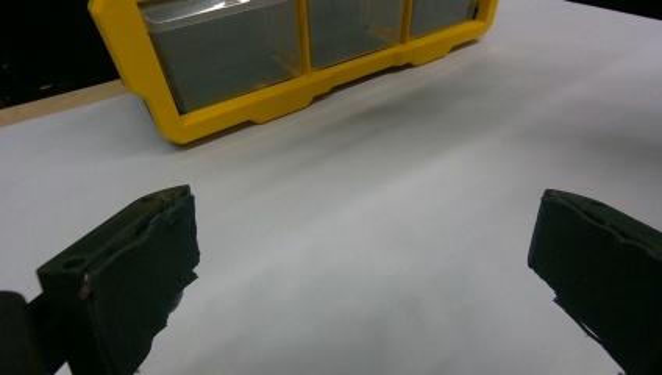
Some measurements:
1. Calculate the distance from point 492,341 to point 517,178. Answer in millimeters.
The distance separating point 492,341 and point 517,178 is roughly 126 mm.
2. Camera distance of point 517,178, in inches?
Along the camera's viewing axis, point 517,178 is 9.5 in out.
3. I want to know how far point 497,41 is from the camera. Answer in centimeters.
From where the picture was taken, point 497,41 is about 42.0 cm away.
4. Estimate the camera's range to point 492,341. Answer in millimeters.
The z-distance from the camera to point 492,341 is 159 mm.
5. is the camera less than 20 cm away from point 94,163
No
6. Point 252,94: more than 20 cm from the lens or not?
Yes
